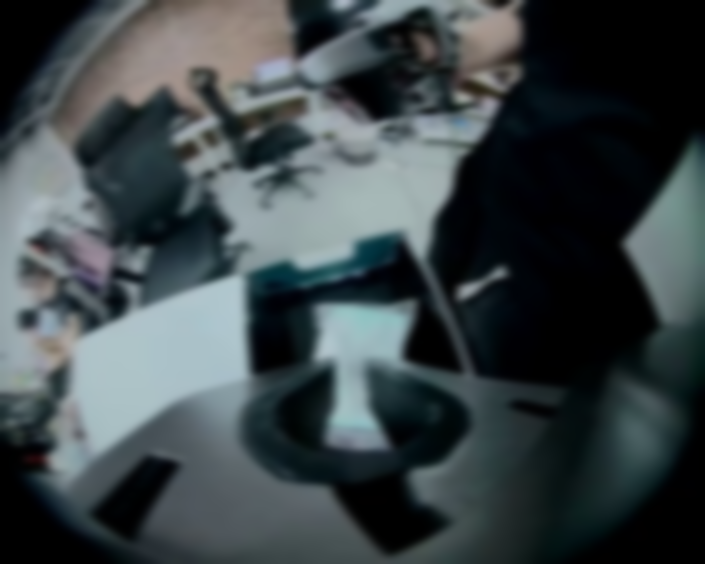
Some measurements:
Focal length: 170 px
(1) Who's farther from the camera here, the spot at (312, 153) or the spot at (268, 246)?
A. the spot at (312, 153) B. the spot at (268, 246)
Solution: A
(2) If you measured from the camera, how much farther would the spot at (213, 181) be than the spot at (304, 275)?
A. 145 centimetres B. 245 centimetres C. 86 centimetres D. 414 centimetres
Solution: A
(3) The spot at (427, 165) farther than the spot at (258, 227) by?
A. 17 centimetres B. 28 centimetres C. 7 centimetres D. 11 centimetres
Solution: B
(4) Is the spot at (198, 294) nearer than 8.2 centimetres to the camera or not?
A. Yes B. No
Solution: B
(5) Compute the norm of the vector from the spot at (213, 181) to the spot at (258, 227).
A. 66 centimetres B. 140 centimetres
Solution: B
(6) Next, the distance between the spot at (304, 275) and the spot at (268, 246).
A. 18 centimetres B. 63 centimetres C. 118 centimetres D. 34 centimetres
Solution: C
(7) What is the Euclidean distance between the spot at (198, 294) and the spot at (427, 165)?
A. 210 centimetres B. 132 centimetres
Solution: A
